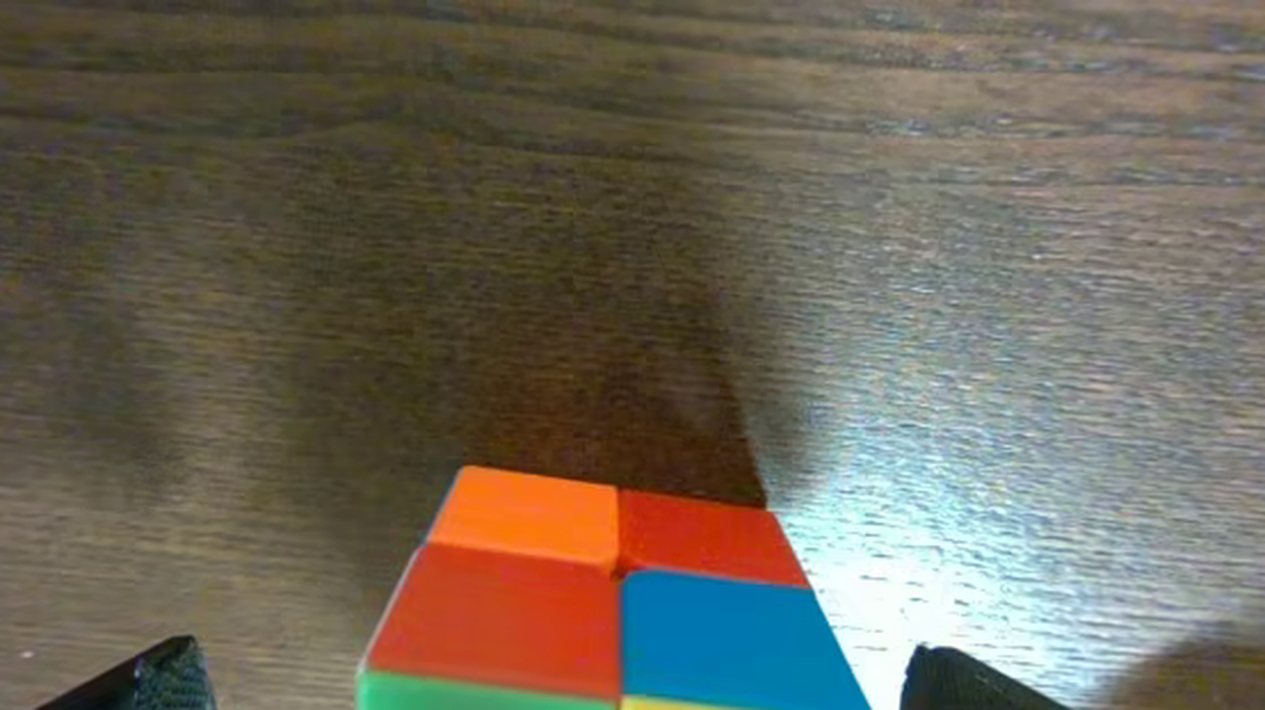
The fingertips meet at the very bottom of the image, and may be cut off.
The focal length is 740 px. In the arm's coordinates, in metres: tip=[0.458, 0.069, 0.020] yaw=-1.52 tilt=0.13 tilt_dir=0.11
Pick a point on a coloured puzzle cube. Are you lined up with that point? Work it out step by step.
Coloured puzzle cube: at (606, 674)
Going straight down, the gripper lands at: (564, 680)
Gap right in the picture ≈ 0.005 m
Gap up in the picture ≈ 0.016 m
Picture right, in the arm's axes = (cos(yaw), sin(yaw)) = (cos(-1.52), sin(-1.52)) = (0.051, -0.999)
Picture up, in the arm's axes = (-sin(yaw), cos(yaw)) = (0.999, 0.051)
Move = gap right · picture right + gap up · picture up = 0.005 · (0.051, -0.999) + 0.016 · (0.999, 0.051) = (0.016, -0.004) m
Target = tip + move = (0.458, 0.069) + (0.016, -0.004) = (0.474, 0.065) m
Length of the move = √(0.016² + (-0.004)²) = 0.016 m
Lined up (within 0.02 m)? 0.016 < 0.02, so yes
